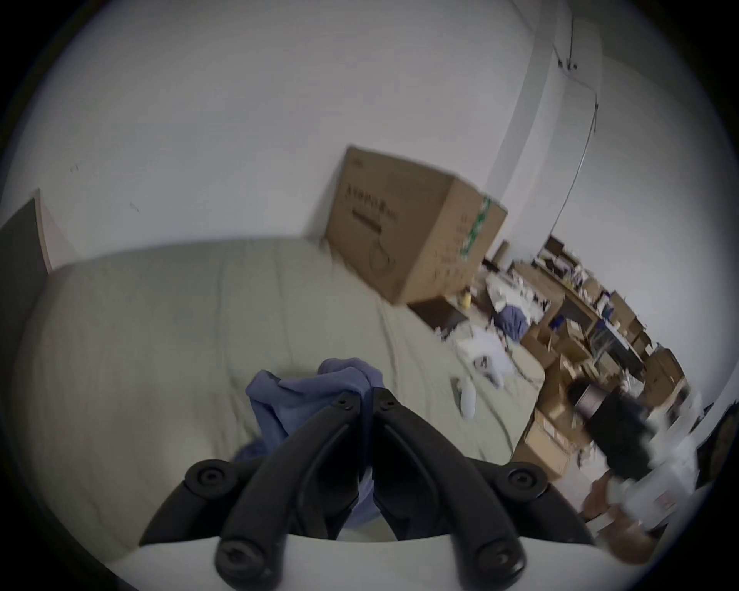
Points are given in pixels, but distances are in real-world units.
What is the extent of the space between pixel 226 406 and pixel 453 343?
683 mm

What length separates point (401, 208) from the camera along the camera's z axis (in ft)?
2.246

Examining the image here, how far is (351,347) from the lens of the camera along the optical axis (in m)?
0.556

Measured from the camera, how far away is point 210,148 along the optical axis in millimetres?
547

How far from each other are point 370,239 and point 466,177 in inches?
48.36

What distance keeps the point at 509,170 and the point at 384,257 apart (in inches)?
63.83

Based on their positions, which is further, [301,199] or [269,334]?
[301,199]

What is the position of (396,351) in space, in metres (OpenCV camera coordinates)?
(0.075, 0.154, 0.598)

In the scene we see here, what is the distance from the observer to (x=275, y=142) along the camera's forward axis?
0.690 m

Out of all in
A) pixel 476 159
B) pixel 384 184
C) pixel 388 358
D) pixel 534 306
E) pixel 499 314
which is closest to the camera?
pixel 388 358

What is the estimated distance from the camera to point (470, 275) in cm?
103.2

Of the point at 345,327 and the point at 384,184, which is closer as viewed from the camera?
the point at 345,327

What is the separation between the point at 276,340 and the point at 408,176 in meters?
0.626

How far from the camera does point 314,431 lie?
70 mm

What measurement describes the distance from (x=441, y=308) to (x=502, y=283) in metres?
0.442

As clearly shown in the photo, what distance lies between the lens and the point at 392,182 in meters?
0.696

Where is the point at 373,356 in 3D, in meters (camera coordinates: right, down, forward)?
(0.010, 0.156, 0.555)

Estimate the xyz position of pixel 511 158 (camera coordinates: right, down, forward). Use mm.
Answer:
(1209, -1184, 1371)

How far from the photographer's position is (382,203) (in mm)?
746

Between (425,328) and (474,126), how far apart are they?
4.951ft

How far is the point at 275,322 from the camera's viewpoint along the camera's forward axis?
53.7 cm

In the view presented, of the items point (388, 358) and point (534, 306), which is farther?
point (534, 306)

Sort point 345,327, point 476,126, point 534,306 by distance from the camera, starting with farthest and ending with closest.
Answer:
1. point 476,126
2. point 534,306
3. point 345,327
